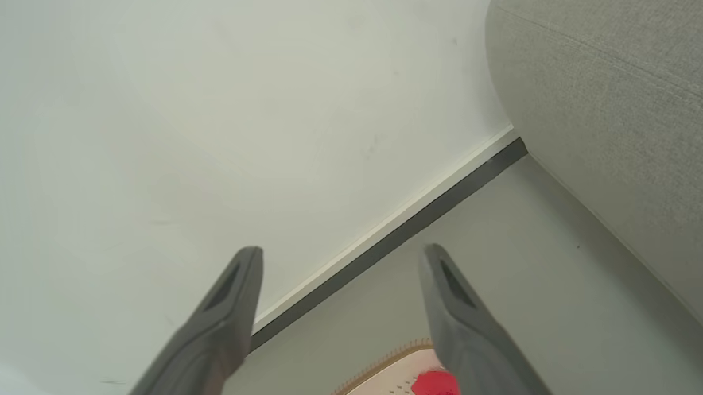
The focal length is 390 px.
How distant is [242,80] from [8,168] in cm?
40.1

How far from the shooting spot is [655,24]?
0.254 m

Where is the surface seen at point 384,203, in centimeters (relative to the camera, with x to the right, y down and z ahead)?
(6.3, 1.2, 73.7)

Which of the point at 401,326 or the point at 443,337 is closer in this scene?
the point at 443,337

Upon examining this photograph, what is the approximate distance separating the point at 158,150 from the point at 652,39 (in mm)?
624

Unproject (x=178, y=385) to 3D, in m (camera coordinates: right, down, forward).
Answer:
(-0.032, 0.035, 0.069)

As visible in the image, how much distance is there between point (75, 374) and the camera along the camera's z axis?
86.8 centimetres

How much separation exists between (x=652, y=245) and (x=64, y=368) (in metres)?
1.126

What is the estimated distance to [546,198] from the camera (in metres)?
0.626

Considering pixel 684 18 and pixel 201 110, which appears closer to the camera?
pixel 684 18

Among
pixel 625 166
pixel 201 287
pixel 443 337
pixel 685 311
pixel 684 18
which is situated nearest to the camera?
pixel 443 337

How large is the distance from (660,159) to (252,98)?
20.24 inches

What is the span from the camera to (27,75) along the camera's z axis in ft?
1.797

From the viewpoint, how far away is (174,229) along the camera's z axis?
0.705 metres

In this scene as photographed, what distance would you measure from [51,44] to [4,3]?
6.5 cm

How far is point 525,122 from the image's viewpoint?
18.30 inches

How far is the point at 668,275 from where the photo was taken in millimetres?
303

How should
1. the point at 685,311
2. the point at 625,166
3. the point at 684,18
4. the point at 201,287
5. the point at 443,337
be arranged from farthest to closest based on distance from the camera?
the point at 201,287 → the point at 685,311 → the point at 625,166 → the point at 684,18 → the point at 443,337

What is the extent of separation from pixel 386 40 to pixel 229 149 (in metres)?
0.294

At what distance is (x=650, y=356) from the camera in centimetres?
40.2

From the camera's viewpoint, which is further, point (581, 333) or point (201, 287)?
point (201, 287)

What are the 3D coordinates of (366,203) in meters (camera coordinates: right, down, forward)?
(0.029, 0.012, 0.731)

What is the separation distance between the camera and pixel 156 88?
0.582m
